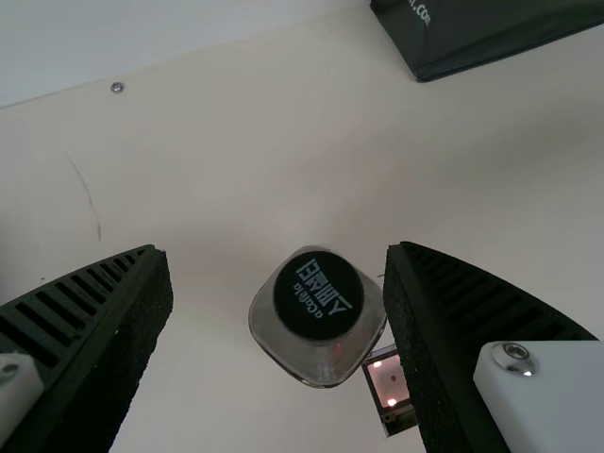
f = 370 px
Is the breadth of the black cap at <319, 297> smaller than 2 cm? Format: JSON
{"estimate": false}

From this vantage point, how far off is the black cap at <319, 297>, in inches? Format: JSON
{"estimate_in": 6.0}

